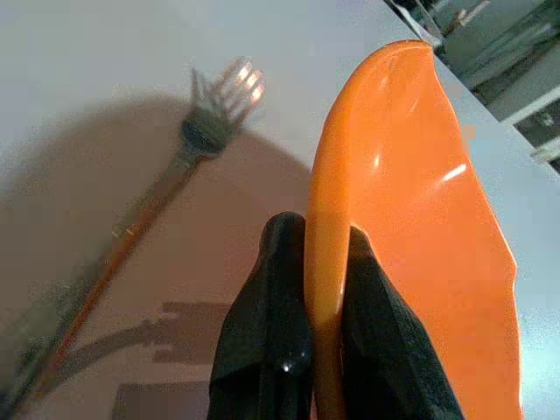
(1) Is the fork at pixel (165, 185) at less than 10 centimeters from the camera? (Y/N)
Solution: N
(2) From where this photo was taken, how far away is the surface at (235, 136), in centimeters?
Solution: 17.6
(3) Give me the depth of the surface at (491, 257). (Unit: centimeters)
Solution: 20.0
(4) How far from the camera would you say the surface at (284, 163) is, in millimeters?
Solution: 188
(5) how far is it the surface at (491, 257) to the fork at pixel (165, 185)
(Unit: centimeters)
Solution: 17.9
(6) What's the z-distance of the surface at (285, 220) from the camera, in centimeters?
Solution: 8.1
